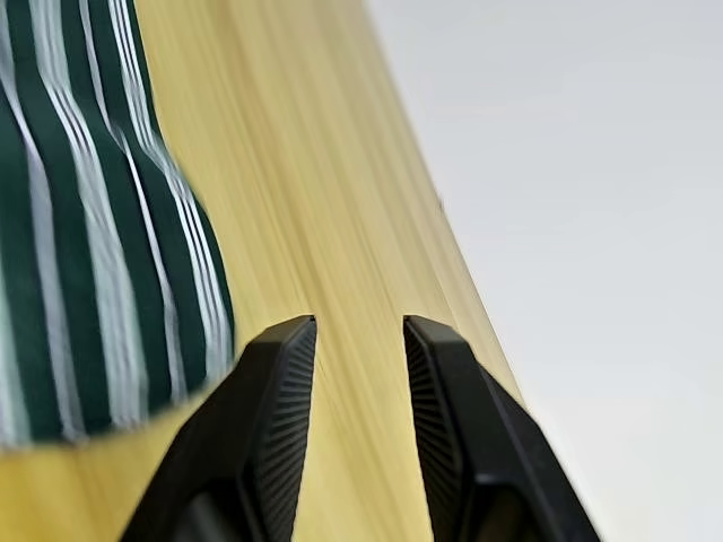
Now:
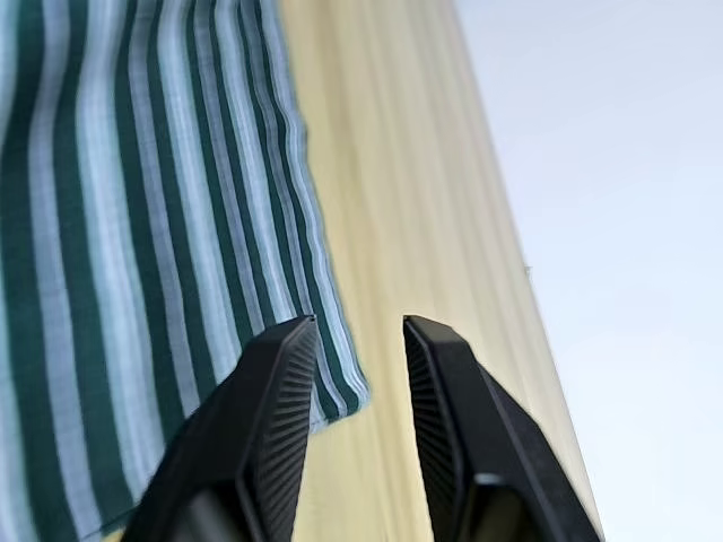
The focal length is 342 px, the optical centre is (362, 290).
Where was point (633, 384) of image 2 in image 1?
[546, 272]
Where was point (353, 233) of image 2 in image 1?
[265, 126]
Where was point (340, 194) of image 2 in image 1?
[246, 90]
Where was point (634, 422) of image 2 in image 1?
[551, 304]
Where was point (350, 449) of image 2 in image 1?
[289, 297]
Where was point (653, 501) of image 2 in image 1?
[576, 366]
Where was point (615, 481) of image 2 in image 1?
[543, 357]
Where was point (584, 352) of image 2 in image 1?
[505, 254]
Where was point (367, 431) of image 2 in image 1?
[304, 287]
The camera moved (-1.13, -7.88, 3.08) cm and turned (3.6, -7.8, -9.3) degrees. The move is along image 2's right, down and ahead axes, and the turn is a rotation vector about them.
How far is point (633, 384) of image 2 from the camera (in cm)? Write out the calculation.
Same point in image 1: (546, 272)
Lens distortion: small
With the camera's turn undone = (546, 272) rotated by (-3.6, 7.8, 9.3) degrees = (610, 330)
Disparity in y = 330 − 384 = -54 px
Pixels from centre = 330 − 290 = 40 px
Depth = (focal length × move down − pixels from centre × move ahead) ÷ disparity = (342 × (-7.88) − 40 × 3.08) ÷ (-54) = (-2694.96 − 123.2) ÷ (-54) = -2818.16 ÷ (-54) = 52.2 cm
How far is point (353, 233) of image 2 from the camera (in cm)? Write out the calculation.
Same point in image 1: (265, 126)
Lens distortion: small
With the camera's turn undone = (265, 126) rotated by (-3.6, 7.8, 9.3) degrees = (340, 146)
Disparity in y = 146 − 233 = -87 px
Pixels from centre = 146 − 290 = -144 px
Depth = (focal length × move down − pixels from centre × move ahead) ÷ disparity = (342 × (-7.88) − (-144) × 3.08) ÷ (-87) = (-2694.96 − (-443.52)) ÷ (-87) = -2251.44 ÷ (-87) = 25.9 cm
